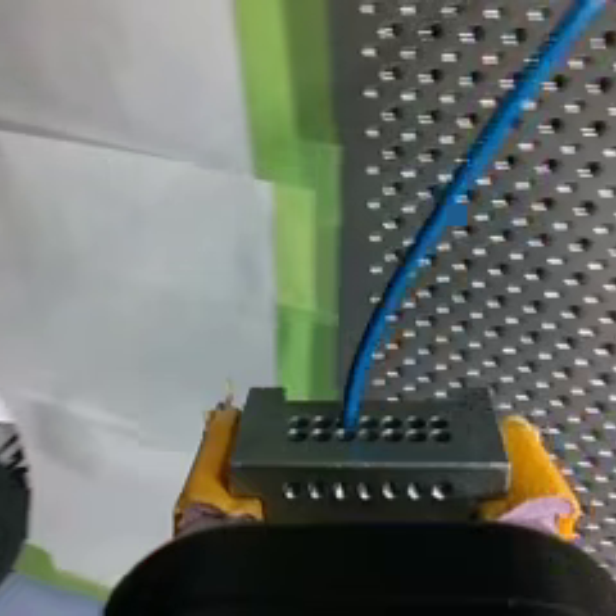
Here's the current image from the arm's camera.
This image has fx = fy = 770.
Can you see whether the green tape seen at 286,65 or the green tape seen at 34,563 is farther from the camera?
Looks like the green tape seen at 34,563.
